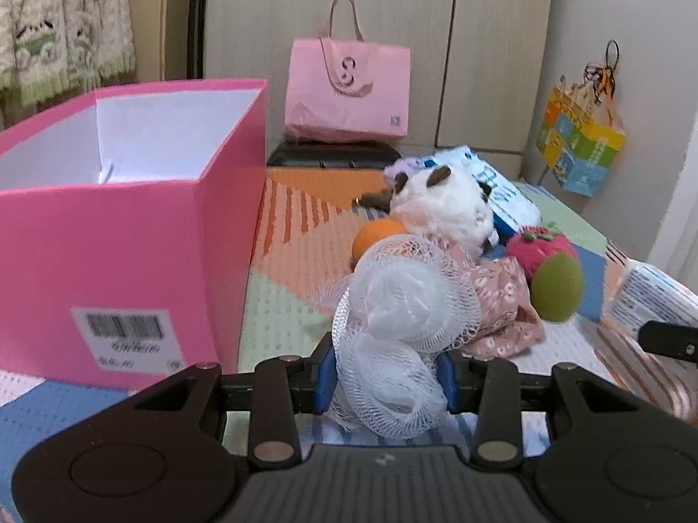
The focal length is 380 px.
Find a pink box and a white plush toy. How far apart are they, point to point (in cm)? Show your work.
Pink box: pixel (116, 207), depth ~ 10.4 cm
White plush toy: pixel (439, 200), depth ~ 26.1 cm
Offset in the image plane ~ 13.0 cm
Depth offset = 26.1 - 10.4 = 15.7 cm
Straight-line distance = sqrt(offset in the image plane**2 + depth offset**2) = sqrt(13.0**2 + 15.7**2) = 20.4 cm
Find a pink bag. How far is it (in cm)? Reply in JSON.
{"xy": [348, 90], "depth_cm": 90.3}
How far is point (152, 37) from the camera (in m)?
0.864
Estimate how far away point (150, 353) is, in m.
0.140
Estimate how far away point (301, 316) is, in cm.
22.5
